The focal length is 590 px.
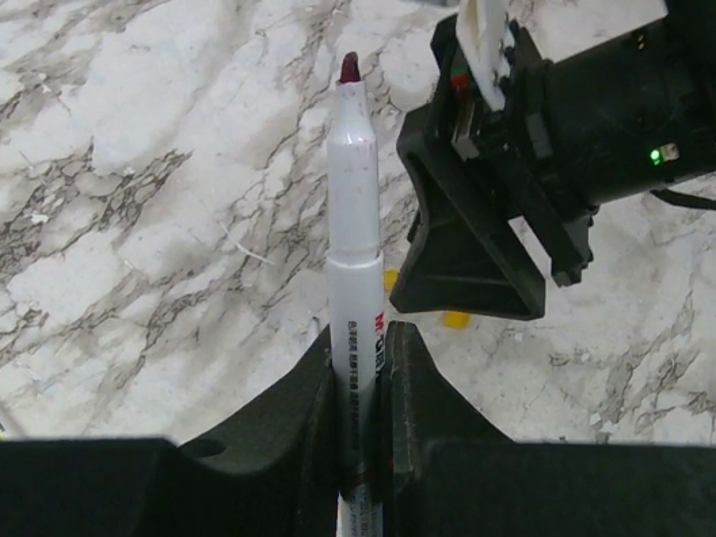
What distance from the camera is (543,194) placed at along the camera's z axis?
0.21 meters

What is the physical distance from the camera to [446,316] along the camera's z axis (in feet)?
1.16

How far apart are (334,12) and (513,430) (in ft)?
1.01

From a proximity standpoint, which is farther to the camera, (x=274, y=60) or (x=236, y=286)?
(x=274, y=60)

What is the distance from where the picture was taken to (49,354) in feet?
1.06

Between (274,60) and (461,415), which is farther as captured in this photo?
(274,60)

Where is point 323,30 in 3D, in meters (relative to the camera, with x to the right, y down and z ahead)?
(-0.024, -0.167, 0.412)

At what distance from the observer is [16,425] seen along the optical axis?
0.31 m

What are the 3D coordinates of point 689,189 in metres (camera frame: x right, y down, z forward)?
(0.245, -0.059, 0.415)

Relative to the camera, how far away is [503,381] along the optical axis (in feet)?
1.15

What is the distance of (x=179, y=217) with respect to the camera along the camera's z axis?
1.167 ft

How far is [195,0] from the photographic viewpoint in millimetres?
406

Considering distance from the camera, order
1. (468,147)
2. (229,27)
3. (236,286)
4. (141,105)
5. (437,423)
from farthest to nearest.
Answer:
(229,27)
(141,105)
(236,286)
(468,147)
(437,423)

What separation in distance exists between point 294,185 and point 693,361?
284mm

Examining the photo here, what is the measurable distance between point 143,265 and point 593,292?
28.0cm

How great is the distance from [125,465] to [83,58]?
0.41 meters

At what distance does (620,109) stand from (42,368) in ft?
1.00

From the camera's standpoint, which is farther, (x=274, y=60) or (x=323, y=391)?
(x=274, y=60)

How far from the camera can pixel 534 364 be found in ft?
1.17

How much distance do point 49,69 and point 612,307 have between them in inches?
15.28

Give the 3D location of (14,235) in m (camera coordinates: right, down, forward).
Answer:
(-0.192, -0.019, 0.340)

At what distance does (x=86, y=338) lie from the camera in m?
0.33

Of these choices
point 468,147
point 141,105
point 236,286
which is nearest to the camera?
point 468,147
